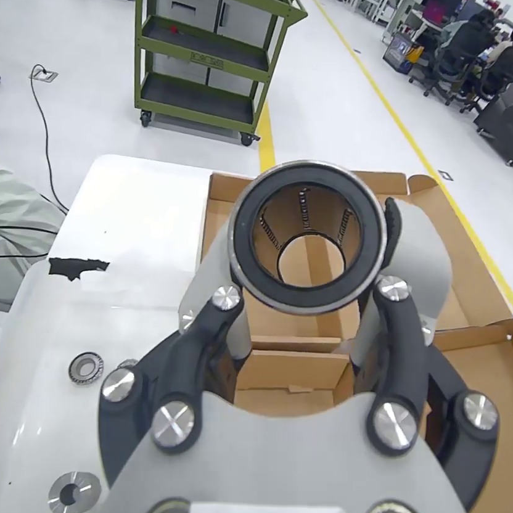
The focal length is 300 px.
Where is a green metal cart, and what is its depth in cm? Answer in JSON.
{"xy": [160, 92], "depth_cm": 158.8}
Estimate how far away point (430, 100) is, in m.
3.530
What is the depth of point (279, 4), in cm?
123.7
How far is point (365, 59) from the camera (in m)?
3.689
